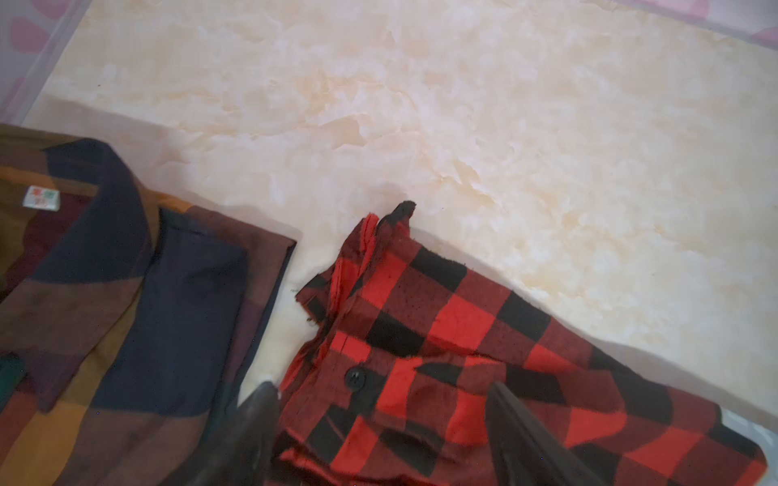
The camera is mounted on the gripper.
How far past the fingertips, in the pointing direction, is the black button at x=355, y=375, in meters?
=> 0.065
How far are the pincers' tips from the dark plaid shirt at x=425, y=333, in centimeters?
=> 11.1
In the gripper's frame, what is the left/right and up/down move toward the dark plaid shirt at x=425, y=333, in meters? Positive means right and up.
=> (0.036, -0.056)
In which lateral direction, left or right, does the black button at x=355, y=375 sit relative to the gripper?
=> left
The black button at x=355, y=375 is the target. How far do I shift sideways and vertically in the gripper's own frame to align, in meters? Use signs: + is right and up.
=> (-0.014, -0.068)
